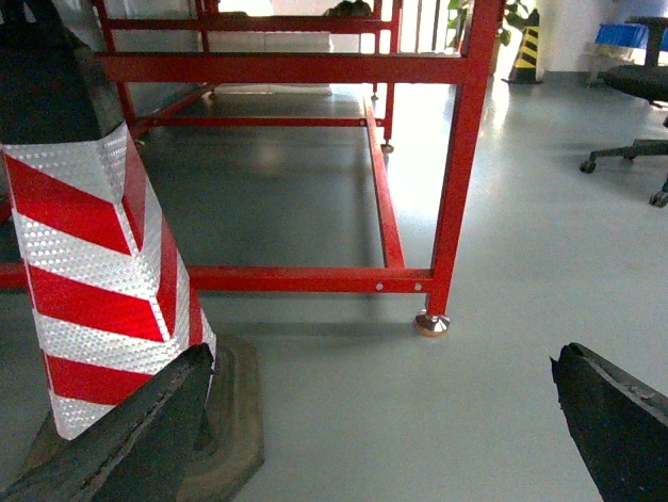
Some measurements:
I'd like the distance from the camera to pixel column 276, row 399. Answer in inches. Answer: It's about 31.5 in away.
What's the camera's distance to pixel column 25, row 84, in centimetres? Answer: Depth: 44.2 cm.
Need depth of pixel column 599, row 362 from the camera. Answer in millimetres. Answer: Estimated at 89 mm.
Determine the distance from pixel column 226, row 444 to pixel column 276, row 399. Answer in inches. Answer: It's about 5.3 in.
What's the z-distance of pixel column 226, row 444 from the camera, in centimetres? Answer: About 68.9 cm.
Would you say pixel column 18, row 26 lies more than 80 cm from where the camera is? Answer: Nope.
